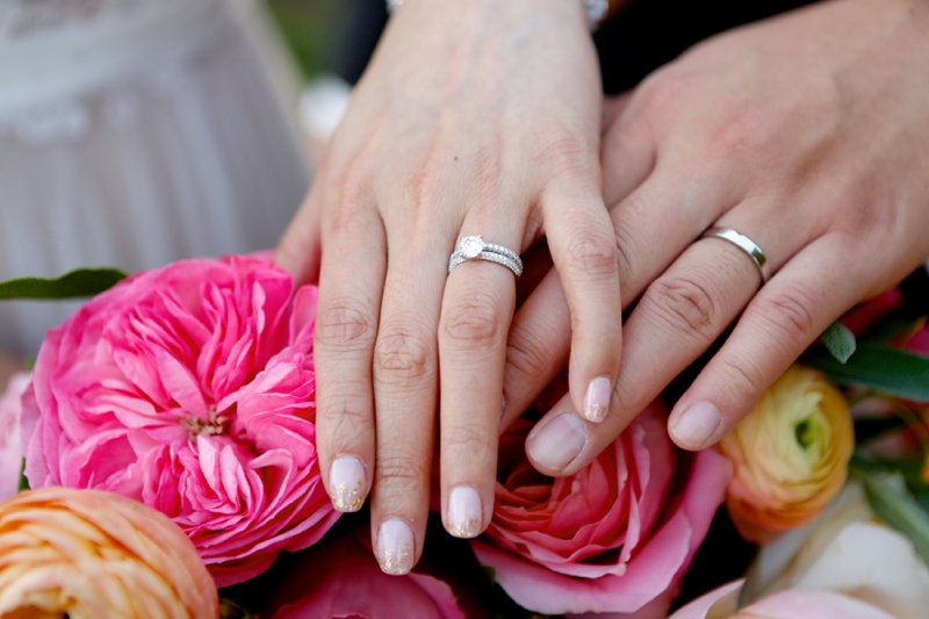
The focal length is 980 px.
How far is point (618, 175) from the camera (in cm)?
32.0
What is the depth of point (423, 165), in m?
0.31
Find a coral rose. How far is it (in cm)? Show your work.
Position in the image: (191, 408)
Endpoints: (84, 306), (323, 533)
Span in the image = sqrt((323 - 84)^2 + (533 - 306)^2) = 330 px
Physical span: about 8.5 cm
Depth = focal length * physical span / span in the image = 980 * 8.5 / 330 = 25.2 cm
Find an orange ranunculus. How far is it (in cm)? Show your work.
Position in the image: (789, 456)
Endpoints: (751, 540), (821, 378)
Span in the image = sqrt((821 - 751)^2 + (540 - 378)^2) = 176 px
Physical span: about 4.8 cm
Depth = focal length * physical span / span in the image = 980 * 4.8 / 176 = 26.7 cm
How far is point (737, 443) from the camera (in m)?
0.27
